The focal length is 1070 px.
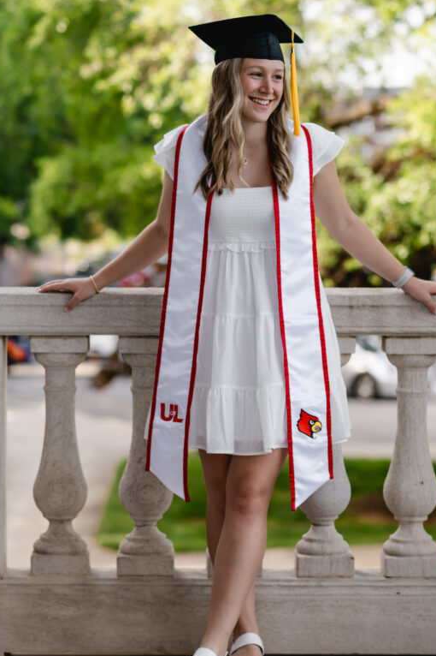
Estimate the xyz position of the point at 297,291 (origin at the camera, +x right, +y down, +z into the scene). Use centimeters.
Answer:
(24, -11, 319)

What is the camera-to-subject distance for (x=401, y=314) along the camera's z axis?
352cm

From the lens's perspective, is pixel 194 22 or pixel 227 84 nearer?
pixel 227 84

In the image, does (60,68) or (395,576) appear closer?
(395,576)

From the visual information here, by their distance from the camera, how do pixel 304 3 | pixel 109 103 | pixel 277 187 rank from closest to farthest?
pixel 277 187, pixel 304 3, pixel 109 103

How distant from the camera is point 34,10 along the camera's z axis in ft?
45.8

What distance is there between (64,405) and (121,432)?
49.5 feet

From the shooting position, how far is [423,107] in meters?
10.6

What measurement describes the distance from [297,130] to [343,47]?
24.4 ft

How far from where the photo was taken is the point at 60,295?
3521 millimetres

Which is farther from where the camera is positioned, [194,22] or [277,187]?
[194,22]

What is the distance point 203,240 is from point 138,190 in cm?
1080

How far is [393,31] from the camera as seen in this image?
1011 cm

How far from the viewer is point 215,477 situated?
3.33m

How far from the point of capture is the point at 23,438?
54.5ft

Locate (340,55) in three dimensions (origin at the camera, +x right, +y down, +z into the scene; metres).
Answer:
(1.20, -2.67, 10.37)

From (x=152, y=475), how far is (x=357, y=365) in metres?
22.6

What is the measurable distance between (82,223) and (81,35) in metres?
19.2

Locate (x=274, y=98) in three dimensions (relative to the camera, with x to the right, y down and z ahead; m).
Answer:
(0.17, -0.70, 3.23)

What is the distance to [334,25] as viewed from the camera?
1009cm

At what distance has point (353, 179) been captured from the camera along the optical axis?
11258 mm

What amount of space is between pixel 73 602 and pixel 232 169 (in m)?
1.54

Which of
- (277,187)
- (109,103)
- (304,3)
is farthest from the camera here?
(109,103)
